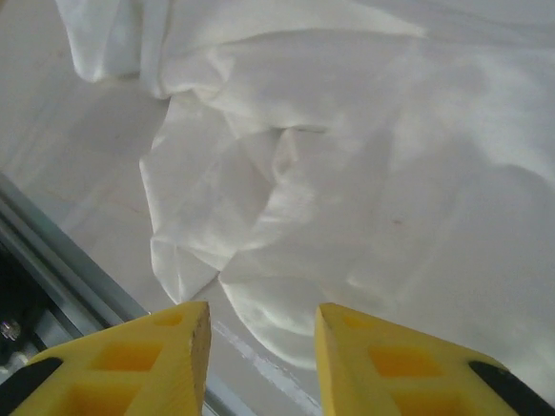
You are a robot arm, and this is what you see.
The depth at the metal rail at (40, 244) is 0.33 m.
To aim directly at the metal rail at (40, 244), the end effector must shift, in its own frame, down.
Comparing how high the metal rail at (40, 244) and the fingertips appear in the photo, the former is higher.
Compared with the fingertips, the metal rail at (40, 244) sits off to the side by 0.20 m left.
